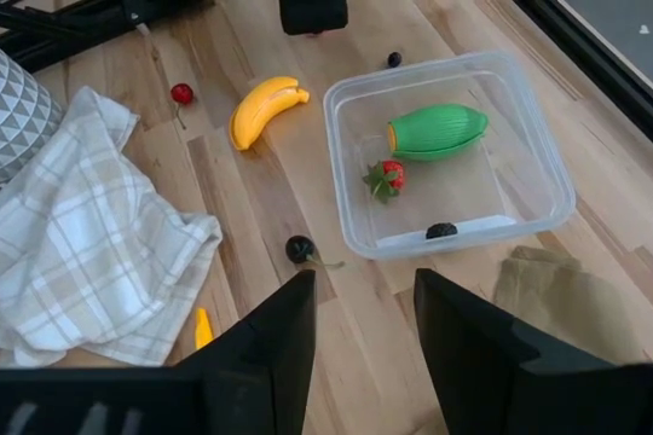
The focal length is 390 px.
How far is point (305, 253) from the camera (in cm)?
34.7
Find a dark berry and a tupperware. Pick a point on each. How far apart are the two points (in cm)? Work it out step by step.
Dark berry: at (443, 230), depth ≈ 33.2 cm
Tupperware: at (483, 193), depth ≈ 35.9 cm
Gap in the image plane ≈ 5.5 cm
Depth gap = 35.9 - 33.2 = 2.7 cm
Total distance = √(gap in the image plane² + depth gap²) = √(5.5² + 2.7²) = 6.1 cm
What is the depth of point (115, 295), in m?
0.339
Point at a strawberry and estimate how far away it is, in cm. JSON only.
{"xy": [386, 178], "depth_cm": 34.5}
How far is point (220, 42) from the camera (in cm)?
48.9
